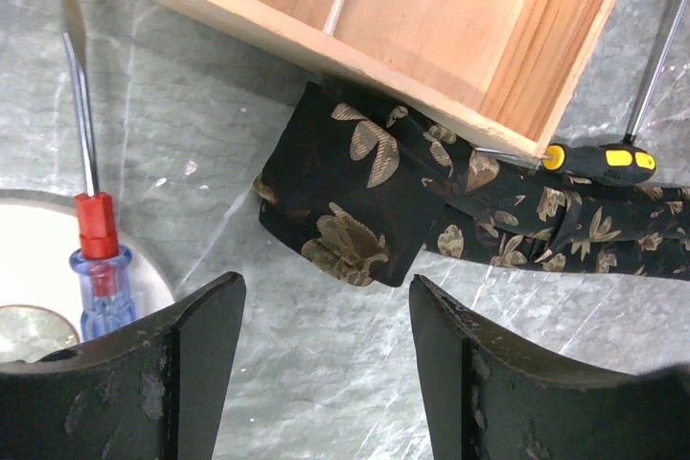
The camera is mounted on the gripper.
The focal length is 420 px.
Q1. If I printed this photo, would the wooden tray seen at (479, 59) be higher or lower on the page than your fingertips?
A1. The wooden tray seen at (479, 59) is higher in the photo.

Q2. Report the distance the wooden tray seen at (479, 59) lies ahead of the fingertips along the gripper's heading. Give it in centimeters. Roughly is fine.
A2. About 12 centimeters.

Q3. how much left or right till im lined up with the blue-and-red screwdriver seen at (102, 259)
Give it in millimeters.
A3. It's 80 millimeters to the left.

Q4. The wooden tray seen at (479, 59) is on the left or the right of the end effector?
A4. Right!

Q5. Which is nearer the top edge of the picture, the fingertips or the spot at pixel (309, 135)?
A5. The spot at pixel (309, 135) is nearer the top of the picture than the fingertips.

